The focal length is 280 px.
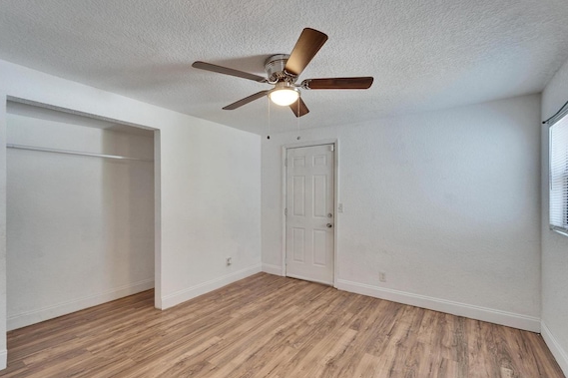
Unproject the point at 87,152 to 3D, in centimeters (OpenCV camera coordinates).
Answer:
(-238, -44, 340)

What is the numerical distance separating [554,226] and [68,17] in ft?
12.4

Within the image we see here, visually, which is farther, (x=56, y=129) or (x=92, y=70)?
(x=56, y=129)

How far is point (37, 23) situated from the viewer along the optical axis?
1677mm

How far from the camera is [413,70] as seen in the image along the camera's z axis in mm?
2218

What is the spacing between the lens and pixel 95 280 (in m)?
3.40

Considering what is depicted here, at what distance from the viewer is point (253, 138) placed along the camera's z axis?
15.1ft

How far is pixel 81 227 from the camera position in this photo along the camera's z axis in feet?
10.9

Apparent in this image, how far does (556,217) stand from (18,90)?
14.7 feet

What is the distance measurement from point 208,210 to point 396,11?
10.2 feet

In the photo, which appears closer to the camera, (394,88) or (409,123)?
(394,88)

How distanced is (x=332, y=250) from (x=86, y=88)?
343 cm

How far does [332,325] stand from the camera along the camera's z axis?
9.14ft

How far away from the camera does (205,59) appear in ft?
6.82

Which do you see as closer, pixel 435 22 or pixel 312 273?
pixel 435 22

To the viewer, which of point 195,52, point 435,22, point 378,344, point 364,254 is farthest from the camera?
point 364,254

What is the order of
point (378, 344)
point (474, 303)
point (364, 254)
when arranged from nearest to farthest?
point (378, 344) → point (474, 303) → point (364, 254)

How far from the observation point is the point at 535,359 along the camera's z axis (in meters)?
2.16

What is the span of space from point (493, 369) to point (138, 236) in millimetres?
4136

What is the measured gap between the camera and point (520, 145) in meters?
2.73

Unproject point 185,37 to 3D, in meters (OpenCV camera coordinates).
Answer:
(-0.63, -0.97, 1.80)

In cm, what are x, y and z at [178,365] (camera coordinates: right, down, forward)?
(-83, 138, 213)

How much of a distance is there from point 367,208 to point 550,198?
1.78 meters
